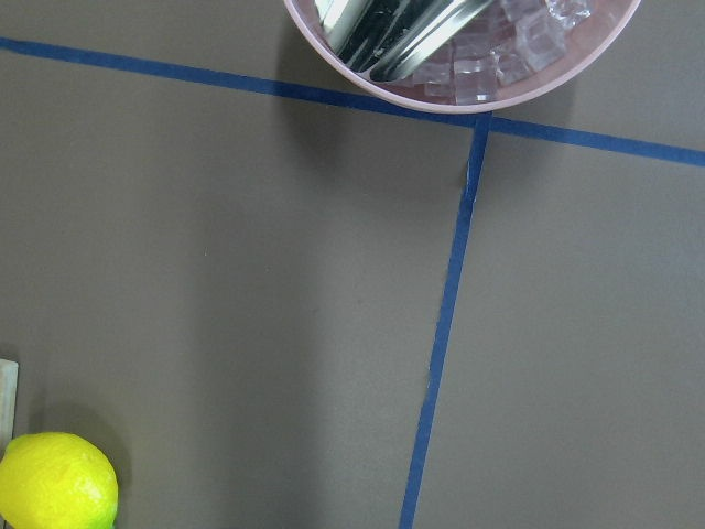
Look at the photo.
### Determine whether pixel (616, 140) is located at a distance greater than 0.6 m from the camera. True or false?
false

